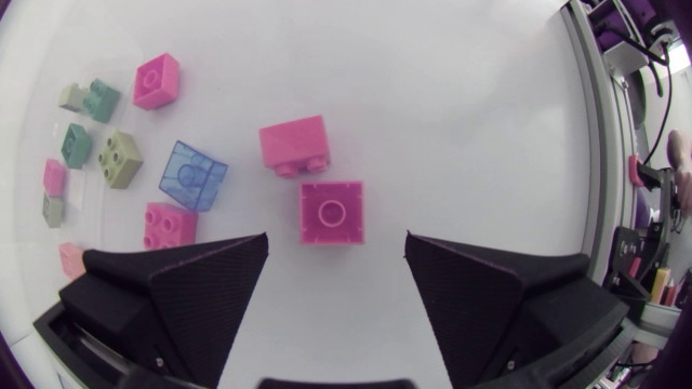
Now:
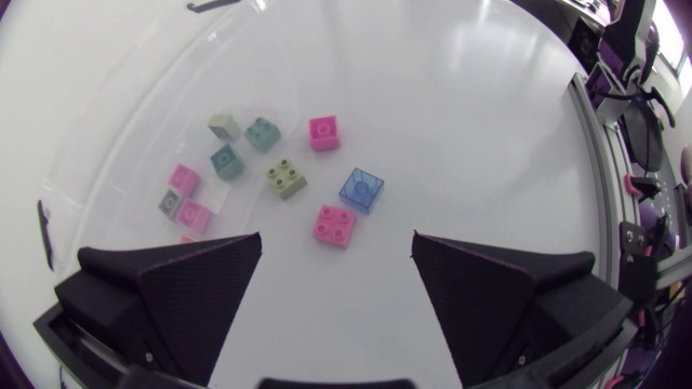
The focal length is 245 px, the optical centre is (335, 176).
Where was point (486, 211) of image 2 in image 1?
[411, 197]
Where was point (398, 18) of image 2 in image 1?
out of view
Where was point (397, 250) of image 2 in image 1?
hidden
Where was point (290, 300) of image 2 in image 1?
hidden
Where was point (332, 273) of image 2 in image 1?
hidden
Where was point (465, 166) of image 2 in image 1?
[379, 114]
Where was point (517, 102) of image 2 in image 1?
[485, 10]
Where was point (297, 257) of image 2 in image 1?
hidden
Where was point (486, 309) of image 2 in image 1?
on the gripper
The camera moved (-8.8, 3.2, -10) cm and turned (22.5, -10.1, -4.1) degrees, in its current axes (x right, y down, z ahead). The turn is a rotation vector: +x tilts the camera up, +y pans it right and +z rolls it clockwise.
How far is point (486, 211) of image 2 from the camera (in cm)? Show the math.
Same point in image 1: (411, 197)
Lens distortion: too large to triangulate
Estimated depth ≈ 21.5 cm
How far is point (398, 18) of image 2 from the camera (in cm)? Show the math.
Same point in image 1: out of view, so can't triangulate
Estimated depth ≈ 39.8 cm
